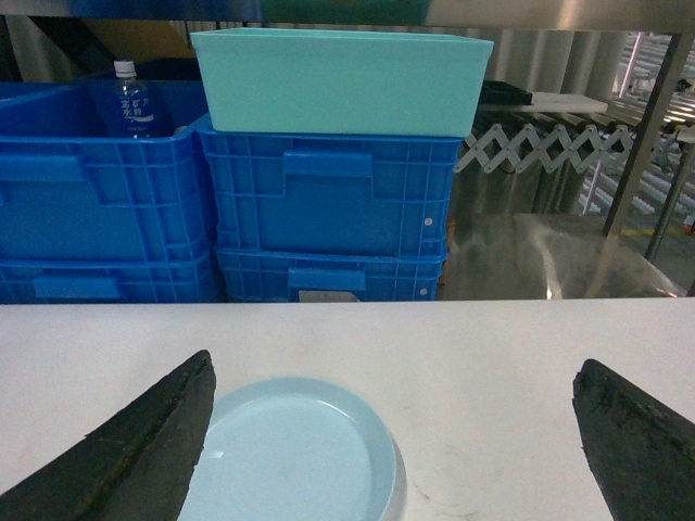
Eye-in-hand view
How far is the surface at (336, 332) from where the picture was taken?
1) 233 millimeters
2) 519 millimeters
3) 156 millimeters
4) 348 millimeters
2)
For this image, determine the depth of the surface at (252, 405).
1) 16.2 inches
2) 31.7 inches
1)
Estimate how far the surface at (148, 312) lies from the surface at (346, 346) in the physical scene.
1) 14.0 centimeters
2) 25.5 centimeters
2)
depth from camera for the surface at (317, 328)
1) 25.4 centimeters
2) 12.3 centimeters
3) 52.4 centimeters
3)
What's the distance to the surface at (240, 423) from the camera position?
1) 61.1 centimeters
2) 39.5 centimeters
2)
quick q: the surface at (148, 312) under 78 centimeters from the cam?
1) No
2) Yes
2)
